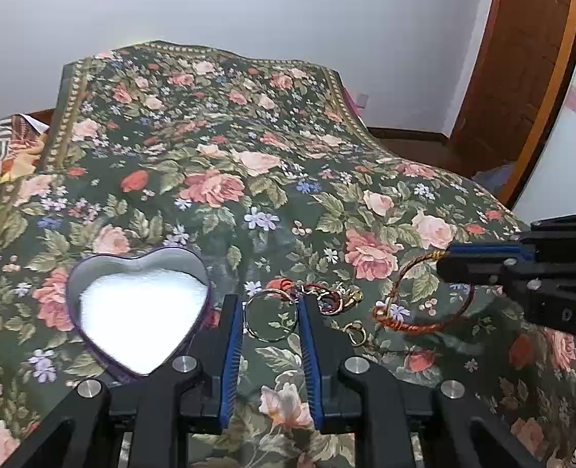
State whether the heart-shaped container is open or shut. The heart-shaped container is open.
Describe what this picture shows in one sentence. A black gripper reaches towards small pieces of jewellery beside a heart-shaped container on a flower-patterned cloth, while another robot arm holds a reddish-brown looped band on the right.
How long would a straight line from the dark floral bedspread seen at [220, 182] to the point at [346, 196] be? Around 12.5 cm.
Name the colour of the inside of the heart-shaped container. The inside of the container is white.
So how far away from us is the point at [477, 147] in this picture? I'd say 186.9 cm.
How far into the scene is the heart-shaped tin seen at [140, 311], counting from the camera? About 18.4 cm.
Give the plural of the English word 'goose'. The plural of 'goose' is 'geese'.
